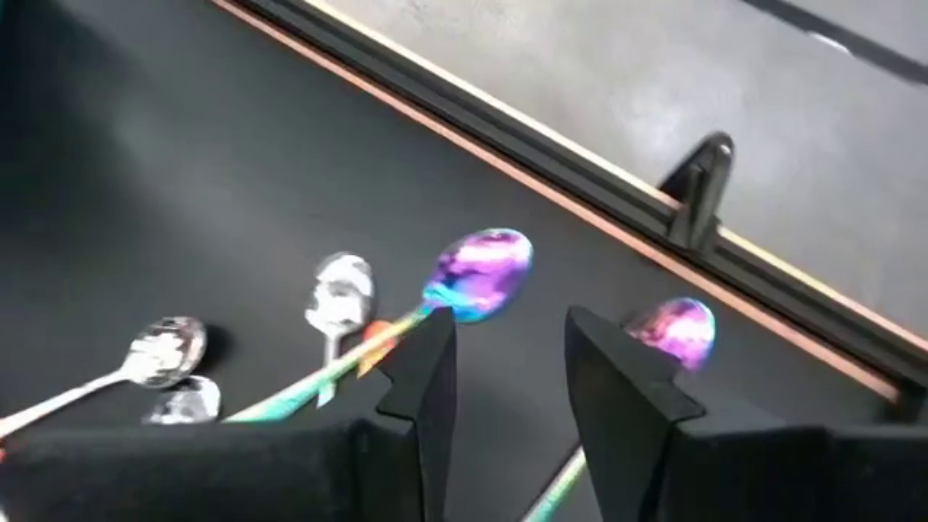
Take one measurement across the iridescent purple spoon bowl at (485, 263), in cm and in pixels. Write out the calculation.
Actual span ≈ 4.7 cm
Opposite edges: (441, 255), (515, 292)
Apparent span = √((515 - 441)² + (292 - 255)²) = 83 px
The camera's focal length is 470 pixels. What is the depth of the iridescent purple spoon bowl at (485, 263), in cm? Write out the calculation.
Depth = focal length × actual span / apparent span = 470 × 4.7 / 83 = 26.6 cm
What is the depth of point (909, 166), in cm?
124.7
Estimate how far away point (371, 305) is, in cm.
27.3
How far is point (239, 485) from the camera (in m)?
0.036
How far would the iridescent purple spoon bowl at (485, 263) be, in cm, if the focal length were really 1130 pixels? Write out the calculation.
Depth = focal length × actual span / apparent span = 1130 × 4.7 / 83 = 64.0 cm
